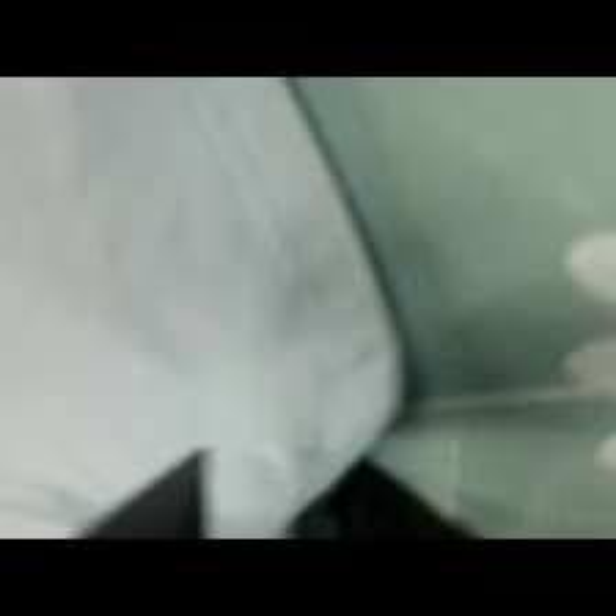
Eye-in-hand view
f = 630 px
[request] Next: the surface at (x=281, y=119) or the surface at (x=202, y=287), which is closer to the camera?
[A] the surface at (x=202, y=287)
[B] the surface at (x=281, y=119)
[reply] B
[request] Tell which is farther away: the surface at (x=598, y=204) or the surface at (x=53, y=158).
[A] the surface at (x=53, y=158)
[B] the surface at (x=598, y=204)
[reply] A
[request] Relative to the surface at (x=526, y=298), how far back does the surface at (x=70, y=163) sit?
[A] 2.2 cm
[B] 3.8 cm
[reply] B
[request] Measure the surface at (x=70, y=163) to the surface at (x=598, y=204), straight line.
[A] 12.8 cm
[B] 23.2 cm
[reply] A
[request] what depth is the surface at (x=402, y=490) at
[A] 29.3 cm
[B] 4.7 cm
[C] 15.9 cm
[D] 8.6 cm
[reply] C
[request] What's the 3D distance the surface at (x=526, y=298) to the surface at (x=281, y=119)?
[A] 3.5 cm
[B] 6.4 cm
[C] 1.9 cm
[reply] B
